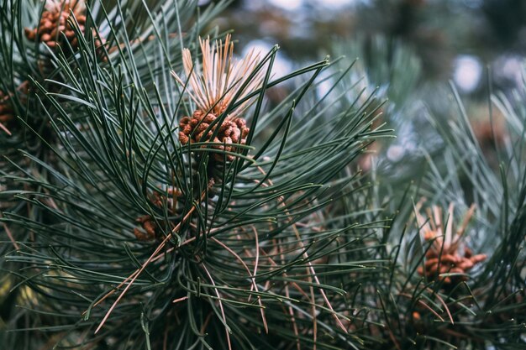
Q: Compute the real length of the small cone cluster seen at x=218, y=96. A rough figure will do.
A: Roughly 7 cm
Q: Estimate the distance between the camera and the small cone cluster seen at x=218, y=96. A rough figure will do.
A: Roughly 53 cm
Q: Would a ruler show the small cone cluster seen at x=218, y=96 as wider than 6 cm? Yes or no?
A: No
